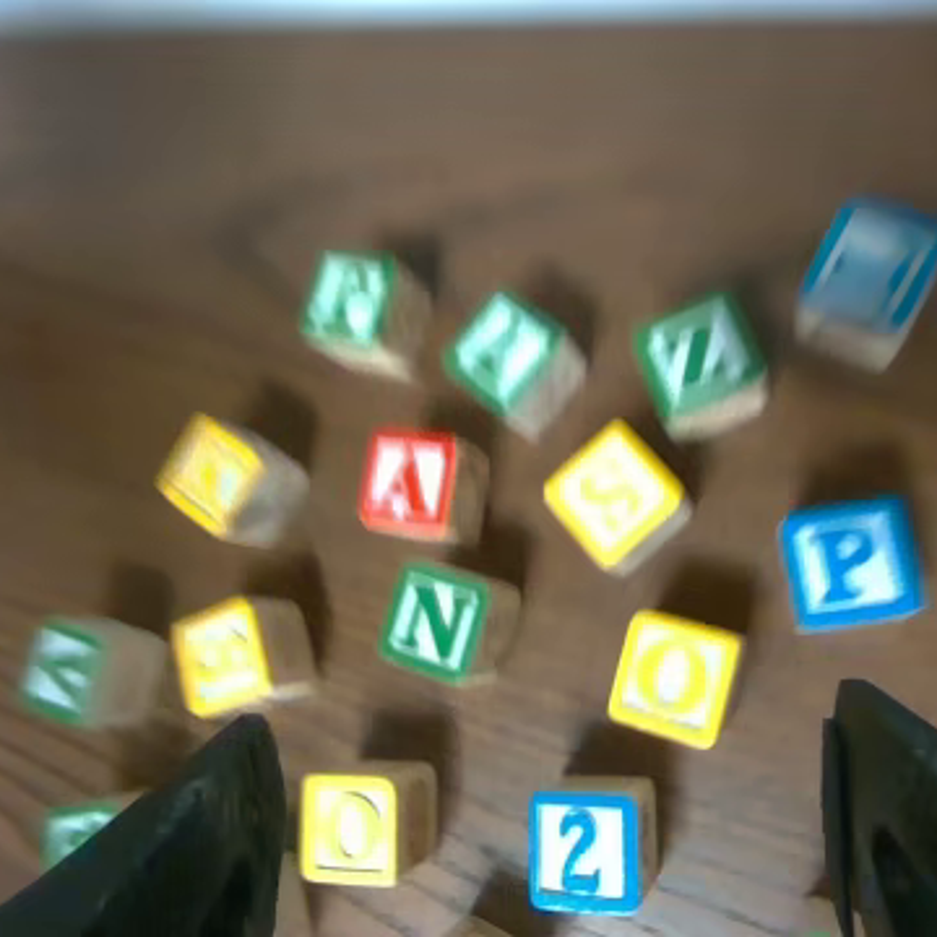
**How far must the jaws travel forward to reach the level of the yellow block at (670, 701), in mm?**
about 107mm

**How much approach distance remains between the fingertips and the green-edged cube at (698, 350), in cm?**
about 16.2cm

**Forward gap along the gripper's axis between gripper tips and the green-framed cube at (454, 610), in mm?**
about 136mm

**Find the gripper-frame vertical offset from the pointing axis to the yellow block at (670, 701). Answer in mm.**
down 80mm

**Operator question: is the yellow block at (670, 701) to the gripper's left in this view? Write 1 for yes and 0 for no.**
0

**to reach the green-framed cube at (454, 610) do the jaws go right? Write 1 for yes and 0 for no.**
0

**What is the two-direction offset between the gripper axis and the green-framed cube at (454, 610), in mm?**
left 23mm, down 71mm

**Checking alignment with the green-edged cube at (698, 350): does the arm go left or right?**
right

